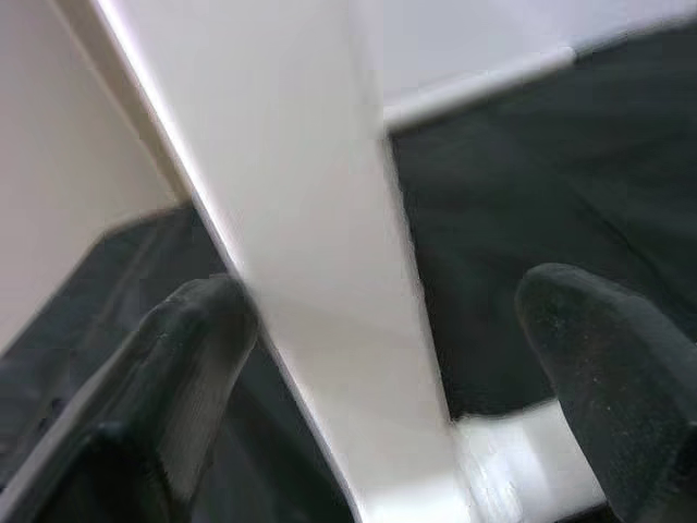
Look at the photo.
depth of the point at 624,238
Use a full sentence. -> The distance between the lens and the point at 624,238 is 27.3 cm.
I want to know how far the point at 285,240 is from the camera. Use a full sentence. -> From where the picture was taken, the point at 285,240 is about 9.0 cm away.
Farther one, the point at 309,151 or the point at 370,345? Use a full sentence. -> As for the point at 309,151 and the point at 370,345, the farther away is the point at 370,345.
